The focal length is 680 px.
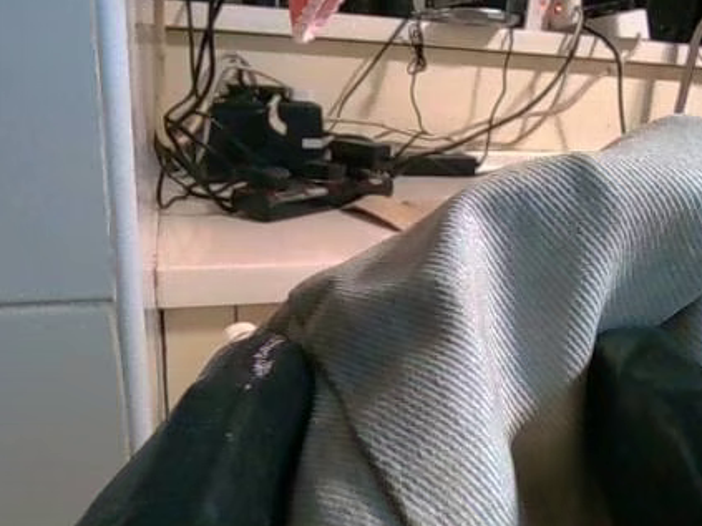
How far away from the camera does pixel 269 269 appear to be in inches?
21.84

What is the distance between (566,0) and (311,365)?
960 mm

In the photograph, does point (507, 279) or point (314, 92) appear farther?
point (314, 92)

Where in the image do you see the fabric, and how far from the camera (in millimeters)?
(515,404), 86 millimeters

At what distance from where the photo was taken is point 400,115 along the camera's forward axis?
3.042 feet

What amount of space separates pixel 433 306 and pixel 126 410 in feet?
0.86

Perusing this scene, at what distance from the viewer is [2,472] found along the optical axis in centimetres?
29.9

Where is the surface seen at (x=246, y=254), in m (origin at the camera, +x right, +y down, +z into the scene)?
(-0.085, -0.006, 0.559)

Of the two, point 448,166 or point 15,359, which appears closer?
point 15,359

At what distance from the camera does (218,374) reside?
0.08 metres

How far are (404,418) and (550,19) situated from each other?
0.97m

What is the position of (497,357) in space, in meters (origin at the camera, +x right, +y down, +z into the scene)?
(0.019, 0.012, 0.086)

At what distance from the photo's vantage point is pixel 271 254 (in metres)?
0.56

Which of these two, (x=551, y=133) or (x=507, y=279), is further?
(x=551, y=133)

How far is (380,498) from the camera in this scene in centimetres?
7.0

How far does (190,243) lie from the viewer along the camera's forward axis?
57.1 centimetres

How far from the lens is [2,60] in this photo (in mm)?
253
